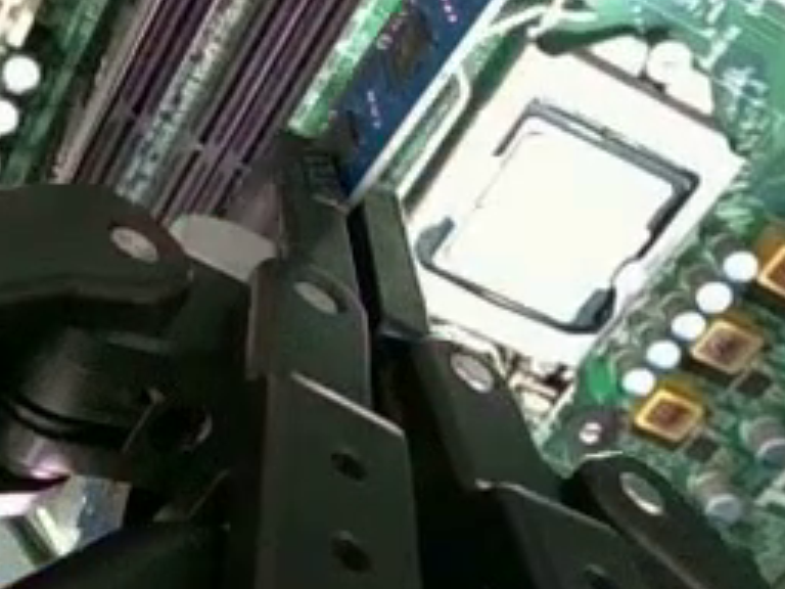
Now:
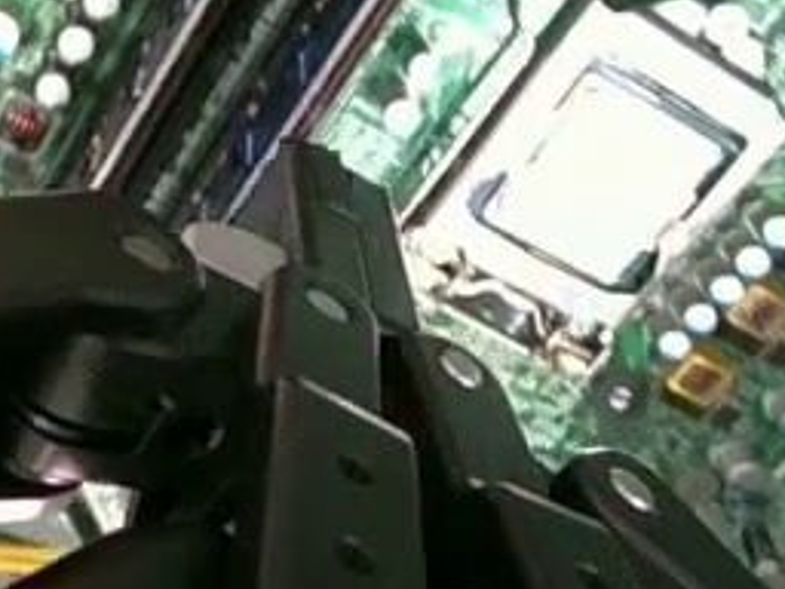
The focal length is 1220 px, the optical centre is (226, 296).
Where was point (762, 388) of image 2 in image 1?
[737, 417]
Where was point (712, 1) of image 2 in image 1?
[654, 38]
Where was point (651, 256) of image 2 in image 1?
[608, 294]
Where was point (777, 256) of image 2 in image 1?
[740, 289]
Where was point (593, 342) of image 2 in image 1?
[556, 380]
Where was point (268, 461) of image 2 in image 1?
on the gripper
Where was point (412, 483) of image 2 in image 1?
on the gripper
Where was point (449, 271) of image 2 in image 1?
hidden
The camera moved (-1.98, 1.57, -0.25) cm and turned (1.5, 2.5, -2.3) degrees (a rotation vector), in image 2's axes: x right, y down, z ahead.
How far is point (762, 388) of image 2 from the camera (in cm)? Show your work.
Same point in image 1: (737, 417)
Lens distortion: small
Corrected for the turn = (737, 417) rotated by (-1.5, -2.5, 2.3) degrees = (671, 466)
Parallax in x = 671 - 762 = -91 px
Pixels from centre = 671 - 226 = 445 px
Depth = (focal length · move right - pixels from centre · move ahead) / parallax = (1220 · (-1.98) - 445 · (-0.25)) / (-91) = (-2415.6 - (-111.25)) / (-91) = -2304.35 / (-91) = 25.3 cm
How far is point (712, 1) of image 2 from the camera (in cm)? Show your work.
Same point in image 1: (654, 38)
Lens distortion: small
Corrected for the turn = (654, 38) rotated by (-1.5, -2.5, 2.3) degrees = (602, 91)
Parallax in x = 602 - 712 = -110 px
Pixels from centre = 602 - 226 = 376 px
Depth = (focal length · move right - pixels from centre · move ahead) / parallax = (1220 · (-1.98) - 376 · (-0.25)) / (-110) = (-2415.6 - (-94)) / (-110) = -2321.6 / (-110) = 21.1 cm
